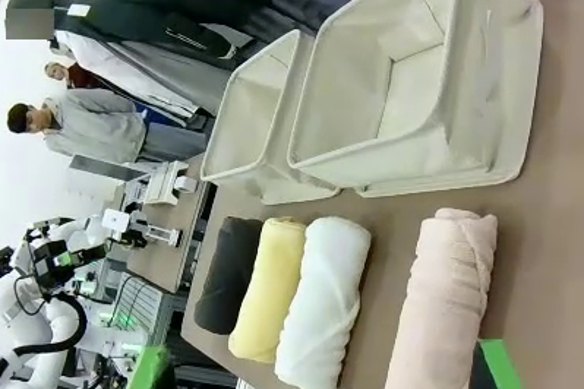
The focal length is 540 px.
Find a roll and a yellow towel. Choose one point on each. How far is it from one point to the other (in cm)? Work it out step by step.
Roll: pixel (324, 307), depth ≈ 61.5 cm
Yellow towel: pixel (255, 337), depth ≈ 74.8 cm
Difference in the image plane ≈ 12.0 cm
Depth difference = 74.8 − 61.5 = 13.3 cm
Distance = √(difference in the image plane² + depth difference²) = √(12.0² + 13.3²) = 17.9 cm
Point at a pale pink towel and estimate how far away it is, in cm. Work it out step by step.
Location: (451, 274)
Opposite edges: (400, 318), (478, 333)
Size in the image = √((478 − 400)² + (333 − 318)²) = 79 px
Real size ≈ 7.2 cm
Depth = focal length × real size / size in the image = 540 × 7.2 / 79 = 49.2 cm
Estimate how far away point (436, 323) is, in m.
0.451
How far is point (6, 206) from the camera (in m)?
4.530
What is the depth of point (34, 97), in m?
4.710
